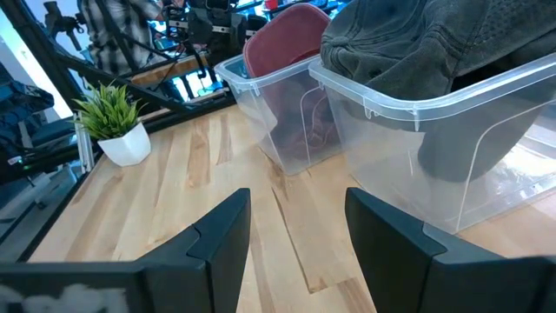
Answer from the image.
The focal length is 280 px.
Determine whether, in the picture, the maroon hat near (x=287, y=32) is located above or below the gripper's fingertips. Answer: The maroon hat near (x=287, y=32) appears above the gripper's fingertips in the picture.
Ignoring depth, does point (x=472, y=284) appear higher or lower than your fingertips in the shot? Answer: In the shot, point (x=472, y=284) appears lower than the fingertips.
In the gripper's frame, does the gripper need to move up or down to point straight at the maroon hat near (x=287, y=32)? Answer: To aim directly at the maroon hat near (x=287, y=32), the end effector must shift, in its own frame, up.
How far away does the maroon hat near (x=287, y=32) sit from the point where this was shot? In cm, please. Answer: The maroon hat near (x=287, y=32) sits about 45.5 cm away.
